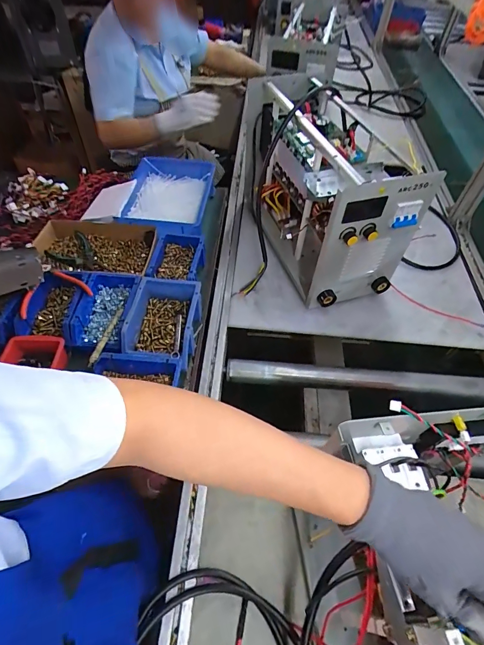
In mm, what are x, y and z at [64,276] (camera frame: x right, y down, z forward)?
(-353, -92, 714)

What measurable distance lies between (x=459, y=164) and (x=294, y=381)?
1187 millimetres

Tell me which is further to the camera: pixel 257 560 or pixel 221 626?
pixel 257 560

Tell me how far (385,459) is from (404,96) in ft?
5.48

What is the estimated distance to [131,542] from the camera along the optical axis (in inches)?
21.01

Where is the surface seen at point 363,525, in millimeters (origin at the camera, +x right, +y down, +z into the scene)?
(91, 152, 269)

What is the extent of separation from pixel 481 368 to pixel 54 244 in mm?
1015

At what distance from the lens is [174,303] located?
743 mm

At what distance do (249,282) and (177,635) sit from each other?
0.64 m

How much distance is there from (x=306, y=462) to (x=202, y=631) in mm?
376

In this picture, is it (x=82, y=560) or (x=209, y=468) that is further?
(x=82, y=560)

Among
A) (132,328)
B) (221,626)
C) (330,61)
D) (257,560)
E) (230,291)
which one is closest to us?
(221,626)

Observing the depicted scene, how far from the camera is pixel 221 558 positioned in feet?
1.74

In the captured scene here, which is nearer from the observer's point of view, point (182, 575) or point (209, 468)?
point (209, 468)

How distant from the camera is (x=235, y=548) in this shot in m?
0.54

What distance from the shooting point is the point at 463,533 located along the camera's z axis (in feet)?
0.94

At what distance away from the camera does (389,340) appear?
774 millimetres

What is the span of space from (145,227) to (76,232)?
17.1 centimetres

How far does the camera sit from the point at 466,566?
0.26 meters

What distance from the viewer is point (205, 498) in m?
0.57

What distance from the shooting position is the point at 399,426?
42.8 cm

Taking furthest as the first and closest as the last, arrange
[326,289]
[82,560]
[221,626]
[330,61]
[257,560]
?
[330,61] → [326,289] → [257,560] → [221,626] → [82,560]

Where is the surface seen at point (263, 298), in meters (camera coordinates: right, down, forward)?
(0.049, -0.056, 0.829)
